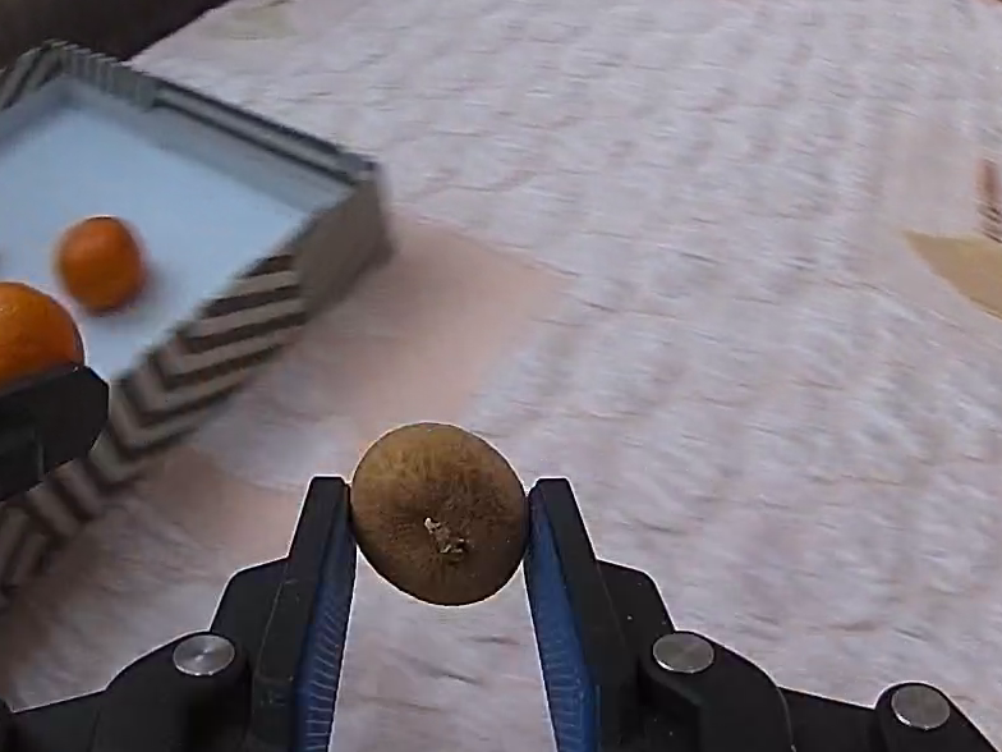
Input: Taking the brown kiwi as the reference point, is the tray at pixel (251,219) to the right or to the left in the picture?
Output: left
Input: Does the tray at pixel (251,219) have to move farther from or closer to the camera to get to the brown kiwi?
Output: closer
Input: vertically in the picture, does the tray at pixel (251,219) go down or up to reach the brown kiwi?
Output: down
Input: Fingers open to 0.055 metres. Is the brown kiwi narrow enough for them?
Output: yep
